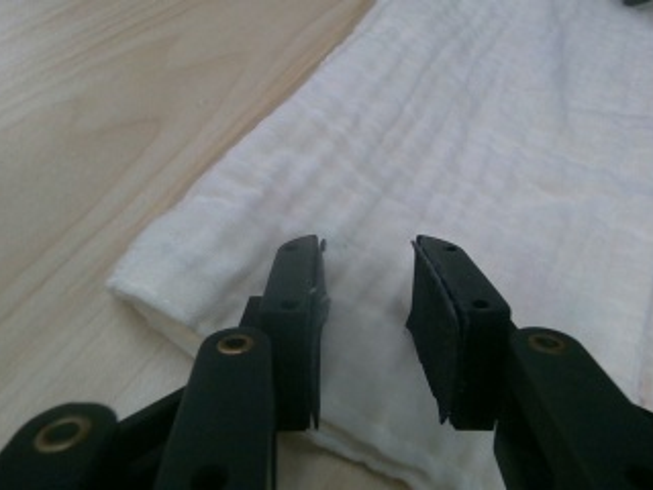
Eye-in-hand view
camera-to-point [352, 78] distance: 14.5 cm.
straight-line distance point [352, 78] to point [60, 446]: 12.8 cm.
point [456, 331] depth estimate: 7.2 cm.
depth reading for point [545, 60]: 17.2 cm.
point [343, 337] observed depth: 9.2 cm.
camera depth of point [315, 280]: 8.2 cm.
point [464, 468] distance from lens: 8.8 cm.
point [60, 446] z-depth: 5.2 cm.
